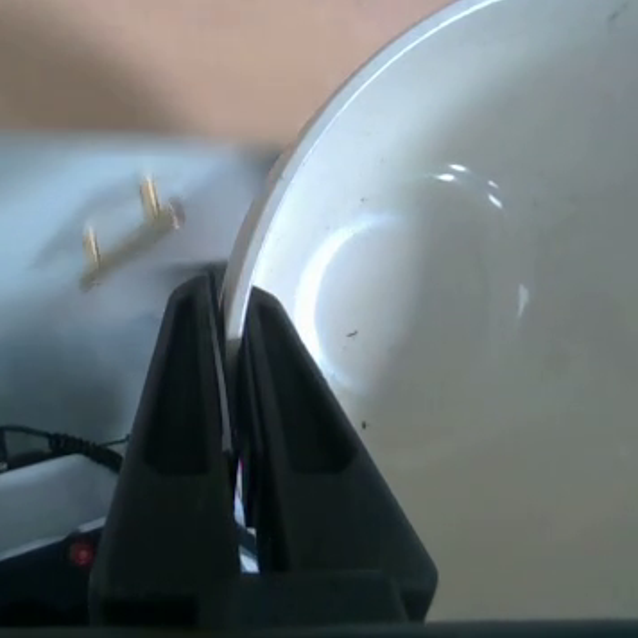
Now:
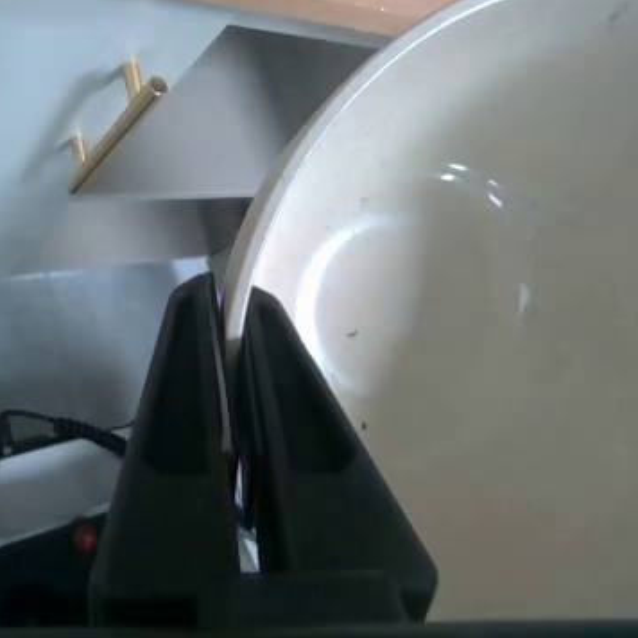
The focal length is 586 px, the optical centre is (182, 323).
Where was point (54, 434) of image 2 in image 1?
[50, 450]
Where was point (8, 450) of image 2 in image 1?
[3, 466]
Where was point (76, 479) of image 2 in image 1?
[71, 494]
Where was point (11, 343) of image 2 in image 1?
[7, 358]
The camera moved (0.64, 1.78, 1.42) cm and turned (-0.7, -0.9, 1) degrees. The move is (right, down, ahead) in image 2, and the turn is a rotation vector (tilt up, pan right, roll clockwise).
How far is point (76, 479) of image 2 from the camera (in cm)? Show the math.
Match in image 1: (71, 494)
Lens distortion: small
Without the rotation = (71, 494) rotated by (0.7, 0.9, -1) degrees = (84, 488)
Parallax in y = 488 - 479 = 9 px, too small to triangulate
Depth by eye ≈ 72.6 cm
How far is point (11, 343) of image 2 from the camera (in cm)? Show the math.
Match in image 1: (7, 358)
Lens distortion: small
Without the rotation = (7, 358) rotated by (0.7, 0.9, -1) degrees = (18, 354)
Parallax in y = 354 - 343 = 11 px
Pixels from centre = 354 - 323 = 31 px
Depth = (focal length * move down - pixels from centre * move ahead) / parallax = (586 * 1.78 - 31 * 1.42) / 11 = (1043.08 - 44.02) / 11 = 999.06 / 11 = 90.8 cm
